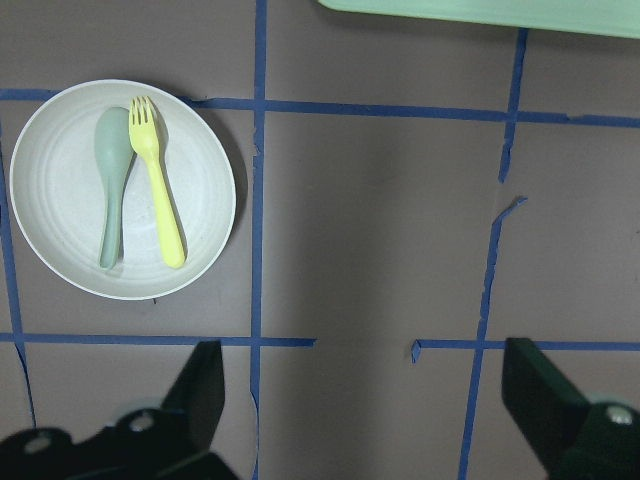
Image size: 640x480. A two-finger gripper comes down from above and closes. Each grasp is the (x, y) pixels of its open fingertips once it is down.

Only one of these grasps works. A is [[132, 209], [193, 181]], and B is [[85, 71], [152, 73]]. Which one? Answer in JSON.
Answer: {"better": "A", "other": "slips"}

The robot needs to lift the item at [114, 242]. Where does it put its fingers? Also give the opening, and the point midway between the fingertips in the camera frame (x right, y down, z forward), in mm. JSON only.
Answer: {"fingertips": [[84, 180], [147, 188]], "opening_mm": 58, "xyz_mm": [-198, -51, 438]}

